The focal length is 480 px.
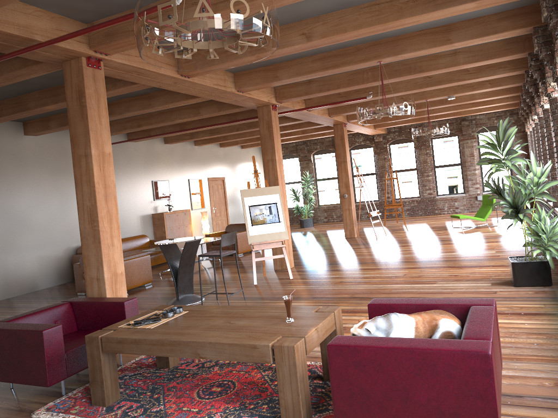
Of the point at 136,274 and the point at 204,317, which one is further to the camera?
the point at 136,274

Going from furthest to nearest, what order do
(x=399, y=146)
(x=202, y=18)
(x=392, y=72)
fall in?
1. (x=399, y=146)
2. (x=392, y=72)
3. (x=202, y=18)

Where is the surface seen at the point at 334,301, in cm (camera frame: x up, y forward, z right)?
(-147, 615, 71)

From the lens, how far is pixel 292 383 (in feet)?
9.61

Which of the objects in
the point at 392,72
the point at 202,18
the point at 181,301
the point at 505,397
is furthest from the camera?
the point at 392,72

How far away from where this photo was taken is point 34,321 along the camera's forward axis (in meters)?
4.46

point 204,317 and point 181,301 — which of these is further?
point 181,301

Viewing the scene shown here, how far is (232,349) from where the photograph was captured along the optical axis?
3.10 metres

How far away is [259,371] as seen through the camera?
3985mm

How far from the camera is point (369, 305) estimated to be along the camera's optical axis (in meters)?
3.53

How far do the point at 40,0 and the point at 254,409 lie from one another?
3.85 meters

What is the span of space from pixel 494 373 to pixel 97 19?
4.60 metres

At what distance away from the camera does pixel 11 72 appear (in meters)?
5.45

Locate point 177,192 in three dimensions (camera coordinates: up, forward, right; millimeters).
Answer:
(-165, 14023, -2936)

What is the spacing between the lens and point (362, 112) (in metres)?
6.55

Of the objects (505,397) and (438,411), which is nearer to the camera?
(438,411)

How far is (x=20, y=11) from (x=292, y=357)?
147 inches

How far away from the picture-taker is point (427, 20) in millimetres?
5131

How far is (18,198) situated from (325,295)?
6.56 m

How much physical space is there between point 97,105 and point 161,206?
27.6 feet

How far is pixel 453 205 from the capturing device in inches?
646

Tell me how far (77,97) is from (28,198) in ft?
18.3

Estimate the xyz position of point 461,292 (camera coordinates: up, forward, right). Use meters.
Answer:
(-1.30, 5.97, 2.26)
